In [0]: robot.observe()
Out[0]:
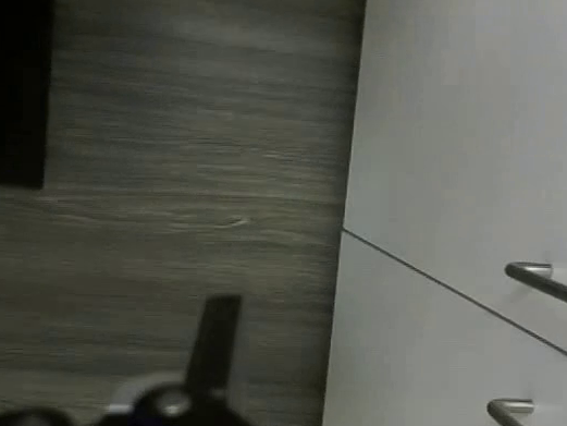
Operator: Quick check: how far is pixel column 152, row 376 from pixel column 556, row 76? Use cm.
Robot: 75.5 centimetres
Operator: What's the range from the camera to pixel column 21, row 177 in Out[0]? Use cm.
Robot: 101.1 centimetres
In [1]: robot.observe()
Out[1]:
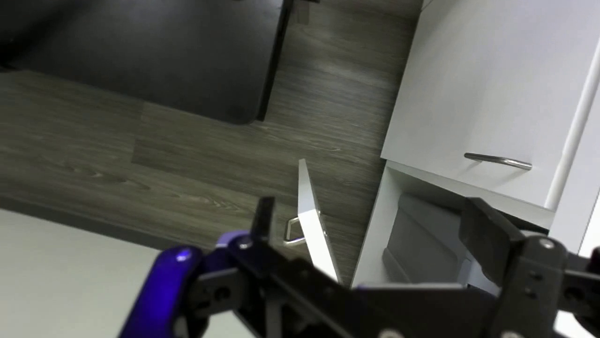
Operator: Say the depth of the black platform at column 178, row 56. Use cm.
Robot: 40.7 centimetres
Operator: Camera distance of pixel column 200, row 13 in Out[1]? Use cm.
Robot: 40.1 centimetres
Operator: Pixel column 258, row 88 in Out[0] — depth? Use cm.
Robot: 105.1 centimetres
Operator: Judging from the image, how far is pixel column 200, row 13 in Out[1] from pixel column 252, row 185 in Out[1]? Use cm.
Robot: 76.7 centimetres
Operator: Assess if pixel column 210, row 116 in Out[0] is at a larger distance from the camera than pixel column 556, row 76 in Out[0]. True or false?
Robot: true
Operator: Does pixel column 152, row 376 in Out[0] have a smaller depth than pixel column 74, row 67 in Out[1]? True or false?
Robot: false
